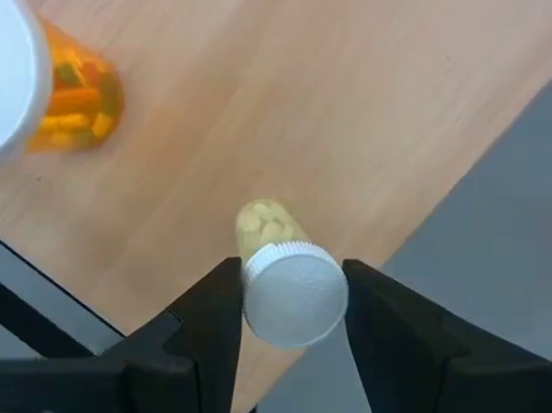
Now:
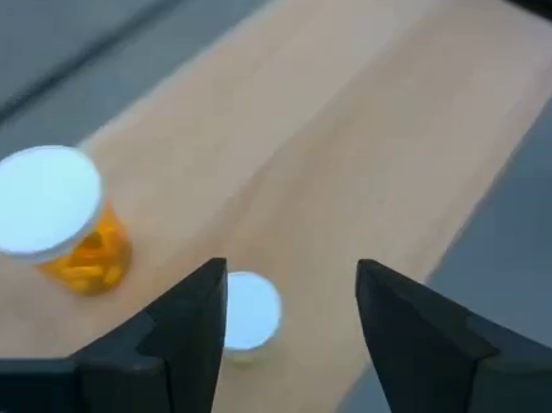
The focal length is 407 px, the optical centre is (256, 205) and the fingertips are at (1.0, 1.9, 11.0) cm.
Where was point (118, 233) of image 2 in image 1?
[93, 64]
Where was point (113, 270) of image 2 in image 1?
[101, 119]
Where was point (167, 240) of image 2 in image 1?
[161, 68]
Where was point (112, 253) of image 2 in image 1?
[94, 95]
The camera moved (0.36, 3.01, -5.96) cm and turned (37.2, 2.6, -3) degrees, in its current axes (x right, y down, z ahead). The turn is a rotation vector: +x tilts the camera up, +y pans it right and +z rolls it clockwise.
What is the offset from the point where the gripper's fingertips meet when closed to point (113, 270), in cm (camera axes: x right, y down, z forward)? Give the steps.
Match in image 1: (101, 119)
Lens distortion: small
Without the rotation = (101, 119) rotated by (-37.2, -2.6, 3) degrees = (64, 388)
Disparity in y = 388 − 270 = 118 px
Pixels from centre = 388 − 205 = 183 px
Depth = (focal length × move down − pixels from centre × move ahead) ÷ disparity = (407 × 3.01 − 183 × (-5.96)) ÷ 118 = (1225.07 − (-1090.68)) ÷ 118 = 2315.75 ÷ 118 = 19.6 cm
Right of the camera = (x − centre x) × depth ÷ focal length = (113 − 256) × 19.6 ÷ 407 = -6.9 cm
Down from the camera = (y − centre y) × depth ÷ focal length = (270 − 205) × 19.6 ÷ 407 = 3.1 cm
From the fingertips = (right, down, depth) − fingertips = (-6.9, 3.1, 19.6) − (1.0, 1.9, 11.0) = (-7.9, 1.2, 8.6) cm
If I closed now, would that point be between the fingertips? no
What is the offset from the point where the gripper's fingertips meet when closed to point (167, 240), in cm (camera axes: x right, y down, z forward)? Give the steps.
Match in image 1: (161, 68)
Lens distortion: small
Without the rotation = (161, 68) rotated by (-37.2, -2.6, 3) degrees = (141, 336)
Disparity in y = 336 − 240 = 96 px
Pixels from centre = 336 − 205 = 131 px
Depth = (focal length × move down − pixels from centre × move ahead) ÷ disparity = (407 × 3.01 − 131 × (-5.96)) ÷ 96 = (1225.07 − (-780.76)) ÷ 96 = 2005.83 ÷ 96 = 20.9 cm
Right of the camera = (x − centre x) × depth ÷ focal length = (167 − 256) × 20.9 ÷ 407 = -4.6 cm
Down from the camera = (y − centre y) × depth ÷ focal length = (240 − 205) × 20.9 ÷ 407 = 1.8 cm
From the fingertips = (right, down, depth) − fingertips = (-4.6, 1.8, 20.9) − (1.0, 1.9, 11.0) = (-5.6, -0.1, 9.9) cm
If I closed now, would that point be between the fingertips? no
